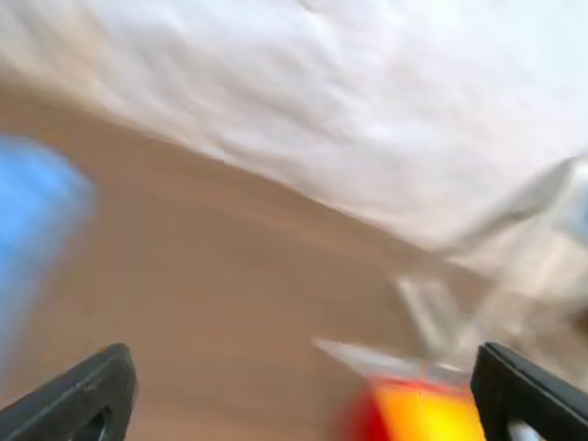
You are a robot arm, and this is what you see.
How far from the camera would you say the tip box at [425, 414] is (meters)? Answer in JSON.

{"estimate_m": 0.303}

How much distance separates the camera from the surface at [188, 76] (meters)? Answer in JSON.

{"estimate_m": 0.543}

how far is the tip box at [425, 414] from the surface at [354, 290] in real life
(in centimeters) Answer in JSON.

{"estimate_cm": 21.9}

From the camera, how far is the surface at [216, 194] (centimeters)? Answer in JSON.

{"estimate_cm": 51.6}

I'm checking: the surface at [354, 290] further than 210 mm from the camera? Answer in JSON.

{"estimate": true}

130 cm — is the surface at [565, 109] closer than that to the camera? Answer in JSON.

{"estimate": true}

